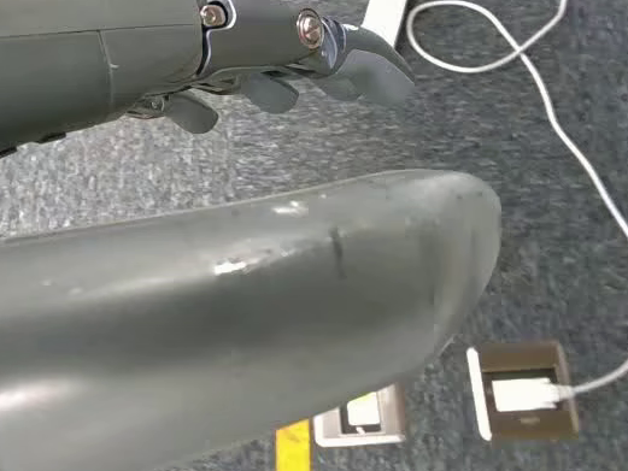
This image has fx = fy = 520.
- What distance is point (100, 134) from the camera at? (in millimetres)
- About 792 millimetres.
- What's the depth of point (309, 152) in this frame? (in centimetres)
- It's about 76.3 centimetres away.
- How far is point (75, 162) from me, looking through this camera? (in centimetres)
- Close to 77.8 centimetres.
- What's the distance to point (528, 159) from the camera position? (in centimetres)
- Roughly 74.4 centimetres from the viewpoint.
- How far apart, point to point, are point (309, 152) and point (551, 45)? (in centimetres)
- 39.0 centimetres or so.
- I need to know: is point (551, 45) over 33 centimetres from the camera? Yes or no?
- Yes.
